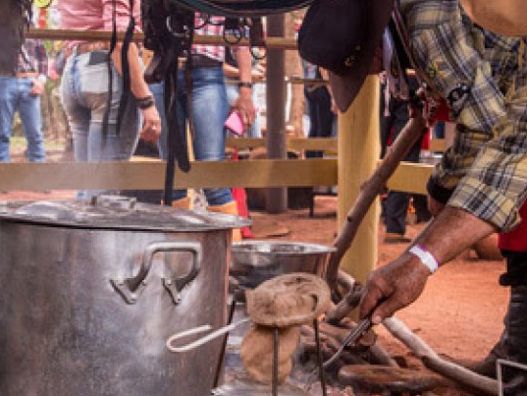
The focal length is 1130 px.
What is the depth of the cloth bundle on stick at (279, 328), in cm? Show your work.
Opposite edges: (315, 275), (251, 378)
True span: about 19.7 cm
Span in the image = sqrt((315 - 251)^2 + (378 - 275)^2) = 121 px
Distance = focal length * true span / span in the image = 1130 * 19.7 / 121 = 184.0 cm
